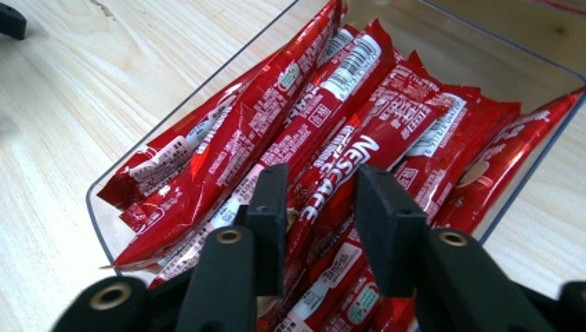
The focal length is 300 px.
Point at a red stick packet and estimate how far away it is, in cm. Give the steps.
Location: (185, 201)
Opposite edges: (125, 268), (324, 45)
Span in pixels = √((324 - 125)² + (268 - 45)²) = 299 px
Real span ≈ 11.9 cm
Distance = focal length · real span / span in pixels = 300 · 11.9 / 299 = 11.9 cm
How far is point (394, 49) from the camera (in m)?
0.15
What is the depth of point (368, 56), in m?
0.14
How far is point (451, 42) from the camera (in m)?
0.15
